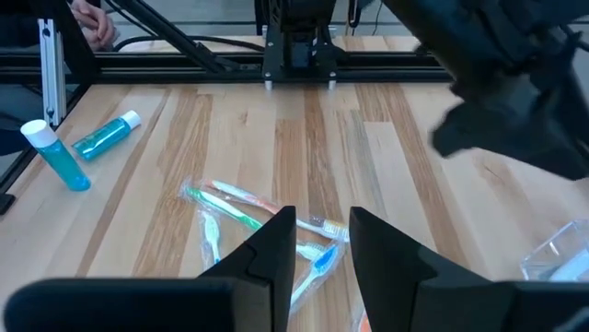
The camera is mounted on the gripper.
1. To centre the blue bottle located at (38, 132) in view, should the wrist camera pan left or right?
Left.
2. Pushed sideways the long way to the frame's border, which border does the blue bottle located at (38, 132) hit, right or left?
Right.
